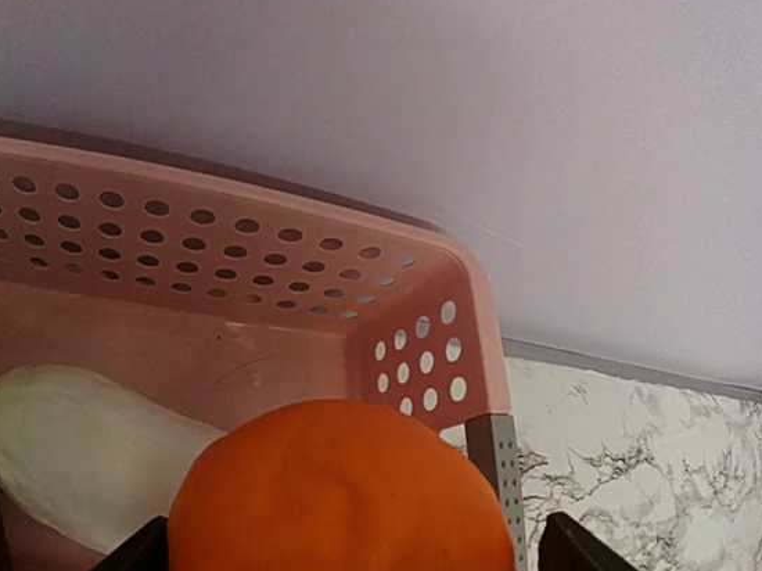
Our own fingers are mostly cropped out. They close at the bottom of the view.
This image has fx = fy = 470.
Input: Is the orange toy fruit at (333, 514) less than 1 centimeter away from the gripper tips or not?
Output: no
